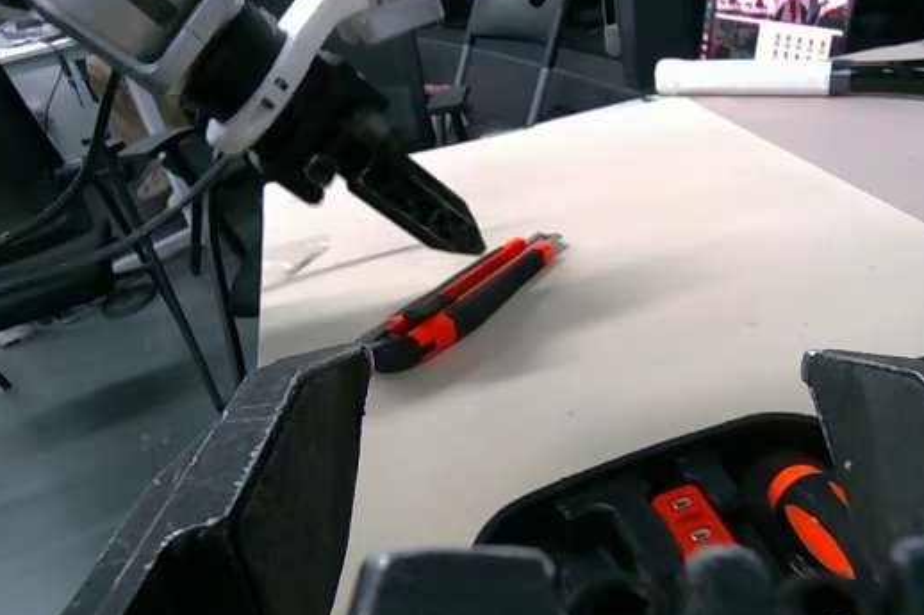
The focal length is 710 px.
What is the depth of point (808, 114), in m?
0.587
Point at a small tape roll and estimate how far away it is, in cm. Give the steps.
Location: (676, 75)
Edges: (655, 77), (830, 77)
Apparent size = 830 − 655 = 175 px
True size ≈ 15.5 cm
Distance = focal length × true size ÷ apparent size = 710 × 15.5 ÷ 175 = 62.9 cm
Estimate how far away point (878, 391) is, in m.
0.085
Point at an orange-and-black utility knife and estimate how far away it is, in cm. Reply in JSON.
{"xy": [441, 316], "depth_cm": 36.1}
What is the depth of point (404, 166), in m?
0.322
